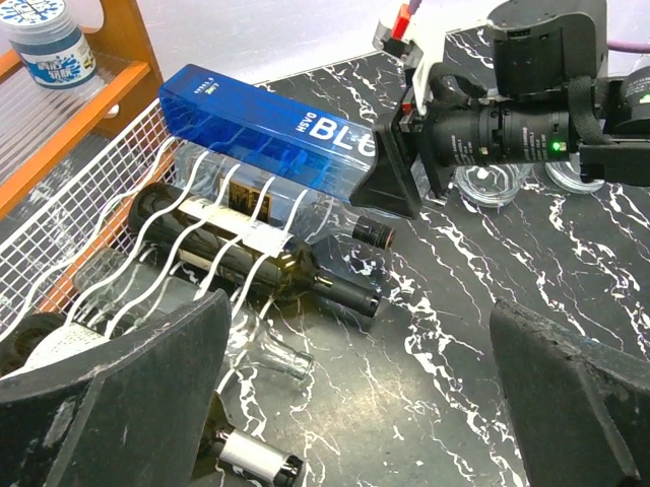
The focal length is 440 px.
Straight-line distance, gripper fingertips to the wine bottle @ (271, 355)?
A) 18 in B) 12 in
B)

